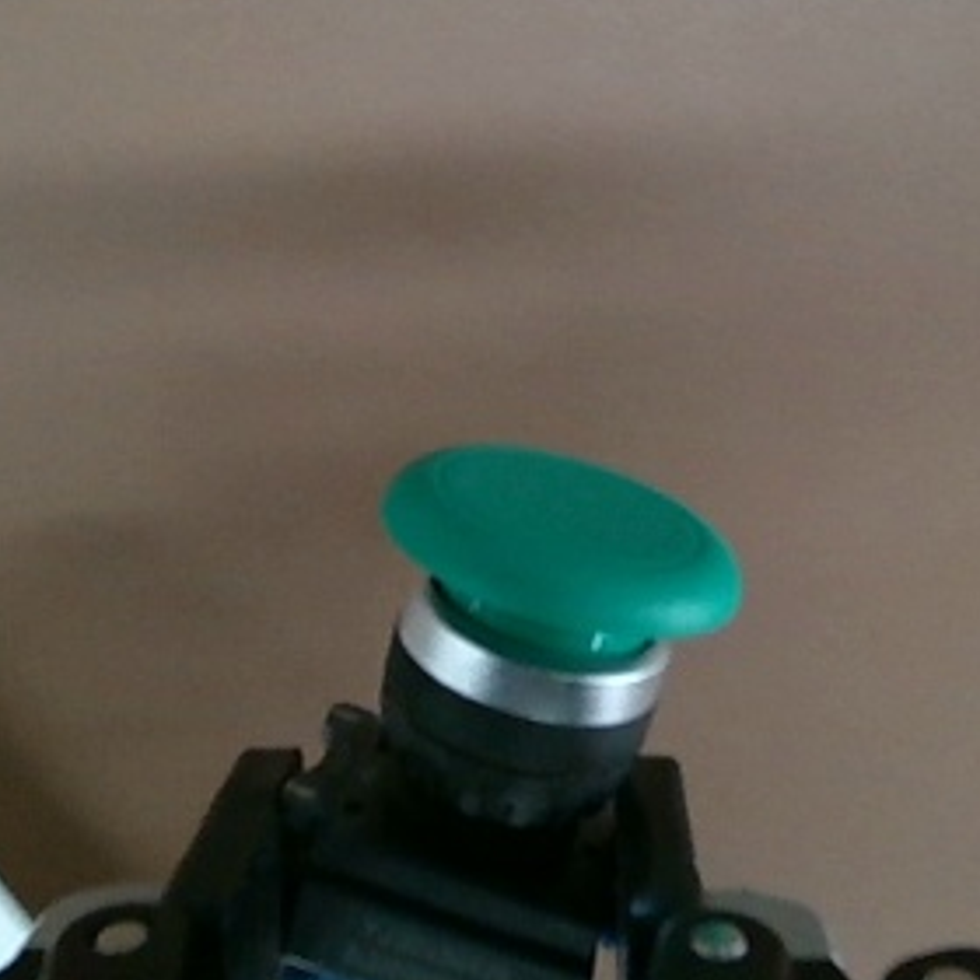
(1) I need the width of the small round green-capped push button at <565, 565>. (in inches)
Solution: 1.6 inches.
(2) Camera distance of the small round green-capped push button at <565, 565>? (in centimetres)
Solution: 14.4 centimetres.
